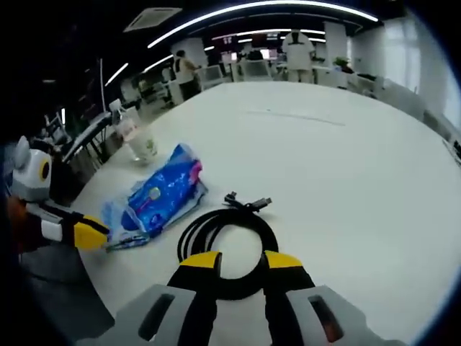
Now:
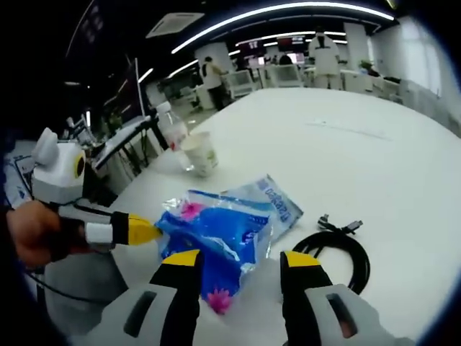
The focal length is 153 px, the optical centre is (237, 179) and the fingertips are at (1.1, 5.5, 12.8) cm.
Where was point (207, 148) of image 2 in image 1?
[146, 139]
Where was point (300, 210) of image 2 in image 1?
[204, 187]
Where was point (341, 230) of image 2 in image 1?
[247, 207]
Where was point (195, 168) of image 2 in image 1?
[140, 157]
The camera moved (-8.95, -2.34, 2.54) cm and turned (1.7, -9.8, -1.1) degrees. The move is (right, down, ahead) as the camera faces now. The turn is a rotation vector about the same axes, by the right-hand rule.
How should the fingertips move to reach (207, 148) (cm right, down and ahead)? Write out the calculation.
In image 1: (146, 139)
Lens distortion: too large to triangulate
Depth ≈ 29.5 cm
Right of the camera = (x − centre x) × depth / focal length = (207 − 237) × 29.5 / 153 = -5.8 cm
Down from the camera = (y − centre y) × depth / focal length = (148 − 179) × 29.5 / 153 = -6.0 cm
Offset = (right, down, depth) − fingertips = (-5.8, -6.0, 29.5) − (1.1, 5.5, 12.8) = (-6.9, -11.5, 16.7) cm
Between the fingers? no
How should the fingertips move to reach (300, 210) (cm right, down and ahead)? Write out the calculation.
In image 1: (204, 187)
Lens distortion: small
Without the rotation = (204, 187) rotated by (-1.7, 9.8, 1.1) degrees = (230, 191)
Parallax in x = 230 − 300 = -70 px
Pixels from centre = 230 − 237 = -7 px
Depth = (focal length × move right − pixels from centre × move ahead) / parallax = (153 × (-8.95) − (-7) × 2.54) / (-70) = (-1369.35 − (-17.78)) / (-70) = -1351.57 / (-70) = 19.3 cm
Right of the camera ≈ 8.5 cm
Down from the camera ≈ 4.2 cm
Offset = (right, down, depth) − fingertips = (8.5, 4.2, 19.3) − (1.1, 5.5, 12.8) = (7.4, -1.3, 6.5) cm
Between the fingers? no
